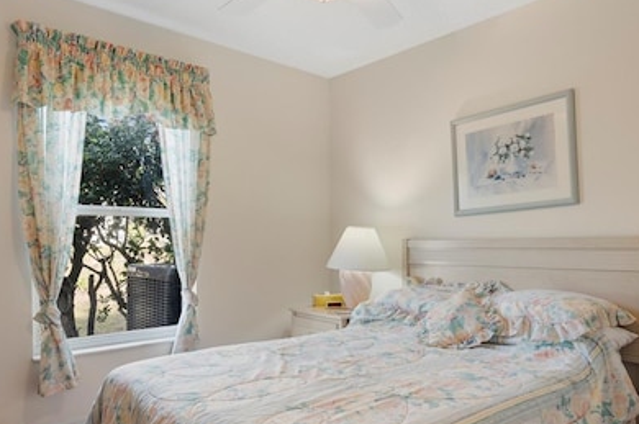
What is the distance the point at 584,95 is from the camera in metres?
2.61

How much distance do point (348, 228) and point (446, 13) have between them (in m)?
1.65

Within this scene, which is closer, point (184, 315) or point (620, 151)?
point (620, 151)

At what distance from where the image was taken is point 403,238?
141 inches

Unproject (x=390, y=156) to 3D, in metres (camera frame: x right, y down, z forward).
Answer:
(0.56, -0.42, 3.73)

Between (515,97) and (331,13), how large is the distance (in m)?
1.24

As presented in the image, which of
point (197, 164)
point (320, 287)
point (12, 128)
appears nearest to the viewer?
point (12, 128)

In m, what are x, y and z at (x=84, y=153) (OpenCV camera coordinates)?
(-1.44, -0.35, 3.17)

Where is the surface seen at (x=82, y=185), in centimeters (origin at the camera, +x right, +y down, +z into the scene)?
(-145, -15, 316)

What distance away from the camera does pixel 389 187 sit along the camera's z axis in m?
3.73

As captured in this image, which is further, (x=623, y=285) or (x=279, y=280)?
(x=279, y=280)

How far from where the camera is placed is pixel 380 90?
12.6 ft

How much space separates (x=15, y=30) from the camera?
288cm

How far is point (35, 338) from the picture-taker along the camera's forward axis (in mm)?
2890

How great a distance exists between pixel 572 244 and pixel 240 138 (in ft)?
7.95

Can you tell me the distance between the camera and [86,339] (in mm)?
3137

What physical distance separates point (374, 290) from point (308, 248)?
0.72 m

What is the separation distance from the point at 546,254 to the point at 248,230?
2.14 m

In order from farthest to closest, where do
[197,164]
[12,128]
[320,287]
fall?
[320,287] → [197,164] → [12,128]

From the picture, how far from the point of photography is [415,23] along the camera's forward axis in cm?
322

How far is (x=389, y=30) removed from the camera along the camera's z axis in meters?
3.32

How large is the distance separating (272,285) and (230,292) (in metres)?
0.38

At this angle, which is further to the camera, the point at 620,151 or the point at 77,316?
the point at 77,316
